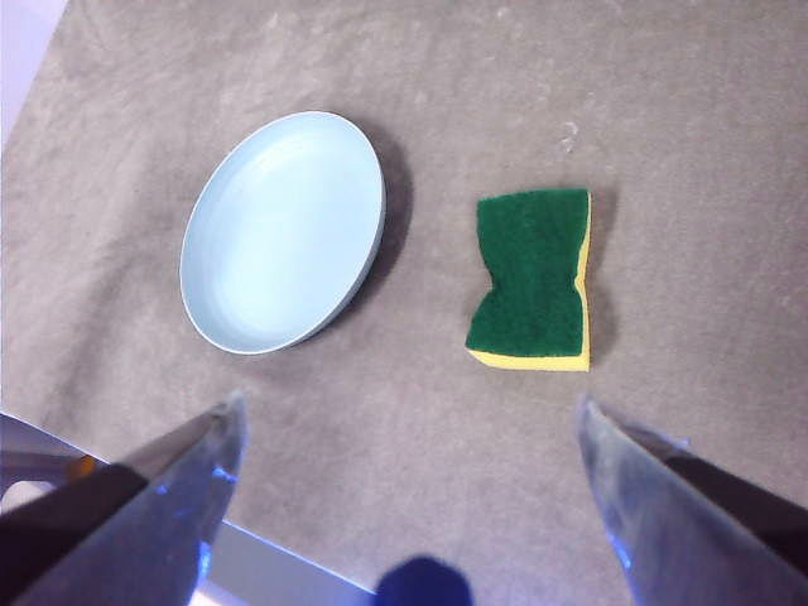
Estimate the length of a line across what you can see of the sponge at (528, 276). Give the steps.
True span ≈ 10.4 cm
Edge pixels: (528, 369), (529, 191)
Span in pixels = sqrt((529 - 528)^2 + (369 - 191)^2) = 178 px
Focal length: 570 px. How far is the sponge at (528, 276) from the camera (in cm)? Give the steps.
Depth = focal length * true span / span in pixels = 570 * 10.4 / 178 = 33.3 cm
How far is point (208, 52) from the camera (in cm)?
60.5
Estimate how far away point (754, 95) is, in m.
0.321
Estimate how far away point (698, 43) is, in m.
0.346
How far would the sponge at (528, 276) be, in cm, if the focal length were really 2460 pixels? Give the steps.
Depth = focal length * true span / span in pixels = 2460 * 10.4 / 178 = 143.7 cm
